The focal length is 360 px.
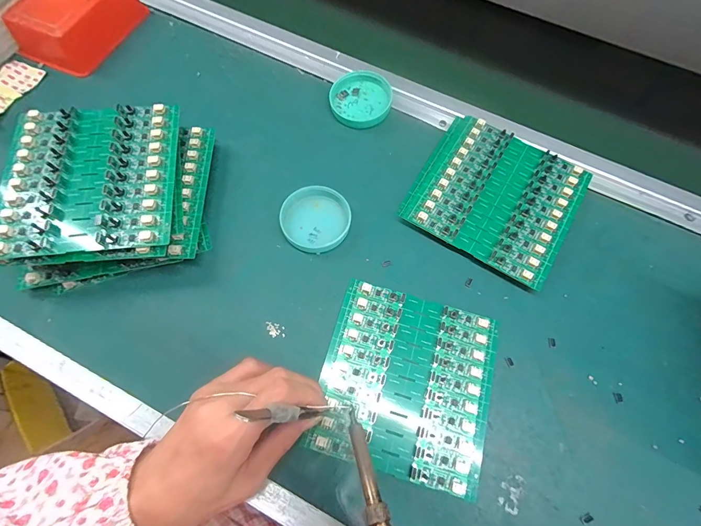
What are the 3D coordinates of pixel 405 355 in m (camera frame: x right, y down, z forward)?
(0.046, 0.077, 0.297)

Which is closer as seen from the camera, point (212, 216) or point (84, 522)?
point (84, 522)

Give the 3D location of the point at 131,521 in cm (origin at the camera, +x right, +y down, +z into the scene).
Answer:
(-12.9, 15.2, 21.0)

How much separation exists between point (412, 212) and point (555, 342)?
16.7cm

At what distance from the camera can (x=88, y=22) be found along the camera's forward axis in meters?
0.388

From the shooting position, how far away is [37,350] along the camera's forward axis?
11.26 inches

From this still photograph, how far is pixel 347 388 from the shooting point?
0.934ft

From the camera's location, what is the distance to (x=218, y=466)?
0.202 meters

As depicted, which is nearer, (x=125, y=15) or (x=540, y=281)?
(x=540, y=281)

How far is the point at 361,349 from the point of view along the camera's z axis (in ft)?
0.973

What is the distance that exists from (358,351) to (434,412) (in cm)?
7.6

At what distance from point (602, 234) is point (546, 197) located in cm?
7.0

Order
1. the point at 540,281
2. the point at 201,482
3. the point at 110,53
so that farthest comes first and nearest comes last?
the point at 110,53, the point at 540,281, the point at 201,482

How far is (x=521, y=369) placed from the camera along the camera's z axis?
0.970 feet

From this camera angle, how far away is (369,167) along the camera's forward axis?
0.372 metres

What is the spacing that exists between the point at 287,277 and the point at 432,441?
0.178 meters

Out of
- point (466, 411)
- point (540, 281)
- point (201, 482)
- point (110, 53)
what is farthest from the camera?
point (110, 53)

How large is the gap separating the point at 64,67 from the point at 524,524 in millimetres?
611

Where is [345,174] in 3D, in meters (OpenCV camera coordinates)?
(-0.005, -0.091, 0.367)

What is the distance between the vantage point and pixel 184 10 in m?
0.447

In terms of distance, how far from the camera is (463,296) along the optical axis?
1.039 feet

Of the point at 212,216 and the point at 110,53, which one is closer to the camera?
the point at 212,216

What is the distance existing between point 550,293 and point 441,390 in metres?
0.136
